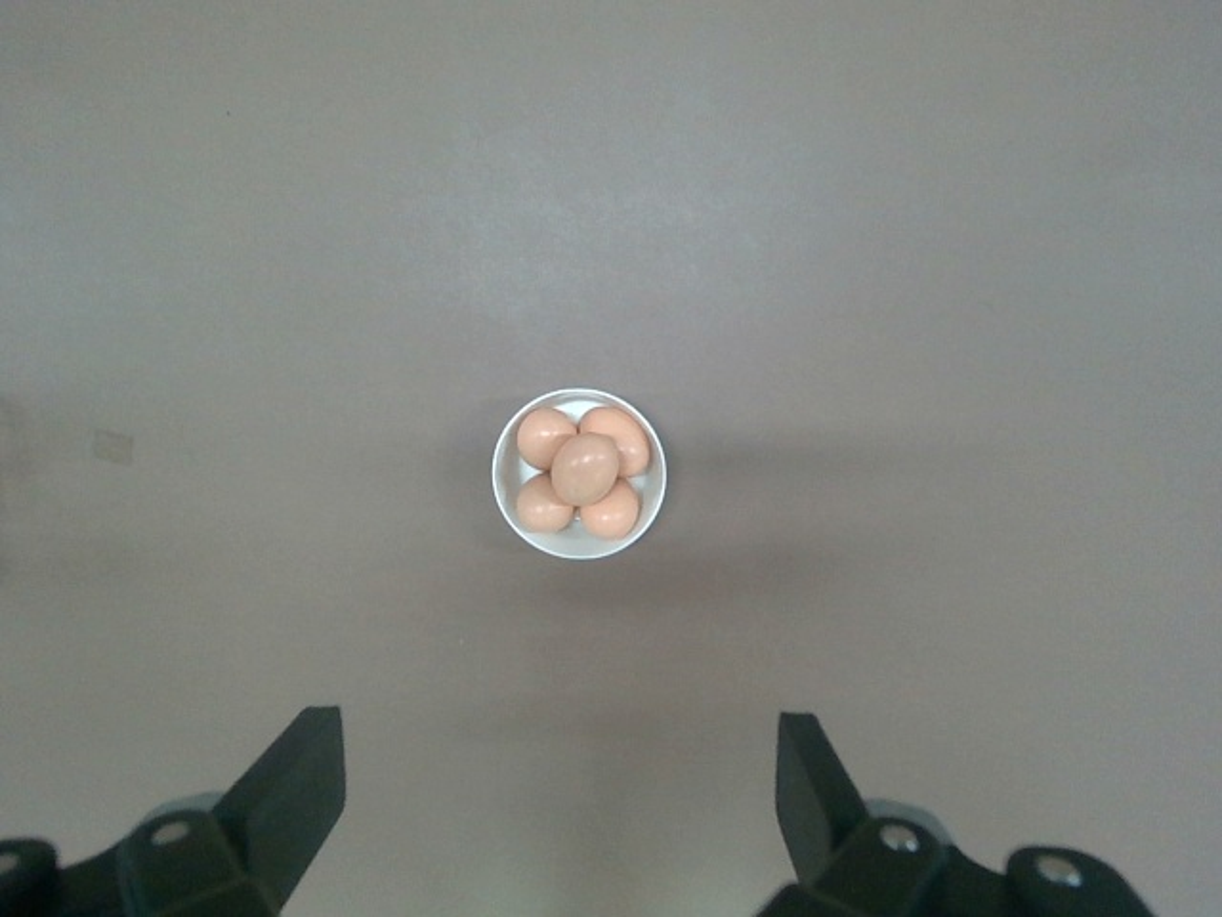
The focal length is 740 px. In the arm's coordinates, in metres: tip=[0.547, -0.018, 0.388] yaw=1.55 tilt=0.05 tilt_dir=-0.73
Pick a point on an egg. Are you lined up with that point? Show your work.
Egg: at (583, 469)
Where the gripper would land: (612, 469)
Offset right in the image: about -0.019 m
Offset up in the image: about 0.001 m
Image right, in the arm's axes = (cos(yaw), sin(yaw)) = (cos(1.55), sin(1.55)) = (0.021, 1.000)
Image up, in the arm's axes = (-sin(yaw), cos(yaw)) = (-1.000, 0.021)
Move = offset right * image right + offset up * image up = -0.019 * (0.021, 1.000) + 0.001 * (-1.000, 0.021) = (-0.001, -0.019) m
Goal = tip + move = (0.547, -0.018) + (-0.001, -0.019) = (0.546, -0.037) m
Distance to move = sqrt((-0.001)^2 + (-0.019)^2) = 0.019 m
Lined up (within 0.02 m)? 0.019 < 0.02, so yes
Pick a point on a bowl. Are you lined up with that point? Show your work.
Bowl: at (575, 543)
Where the gripper would land: (612, 469)
Offset right in the image: about -0.027 m
Offset up in the image: about -0.055 m
Image right, in the arm's axes = (cos(yaw), sin(yaw)) = (cos(1.55), sin(1.55)) = (0.021, 1.000)
Image up, in the arm's axes = (-sin(yaw), cos(yaw)) = (-1.000, 0.021)
Move = offset right * image right + offset up * image up = -0.027 * (0.021, 1.000) + (-0.055) * (-1.000, 0.021) = (0.054, -0.028) m
Goal = tip + move = (0.547, -0.018) + (0.054, -0.028) = (0.601, -0.046) m
Distance to move = sqrt(0.054^2 + (-0.028)^2) = 0.061 m
Lined up (within 0.02 m)? 0.061 >= 0.02, so no
